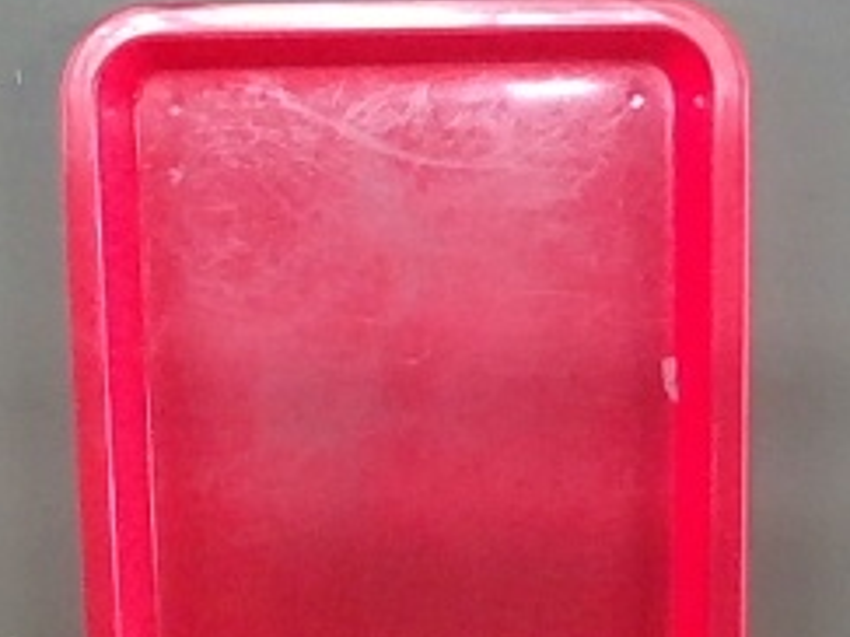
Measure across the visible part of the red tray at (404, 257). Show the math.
True size ≈ 26.3 cm
Edge pixels: (78, 422), (742, 405)
Size in pixels = √((742 - 78)² + (422 - 405)²) = 664 px
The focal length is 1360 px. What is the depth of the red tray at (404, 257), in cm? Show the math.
Distance = focal length × true size / size in pixels = 1360 × 26.3 / 664 = 53.9 cm
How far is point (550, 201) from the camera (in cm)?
55.2
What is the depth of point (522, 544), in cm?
56.7
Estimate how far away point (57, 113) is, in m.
0.554
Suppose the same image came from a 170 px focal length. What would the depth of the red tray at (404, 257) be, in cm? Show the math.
Distance = focal length × true size / size in pixels = 170 × 26.3 / 664 = 6.7 cm
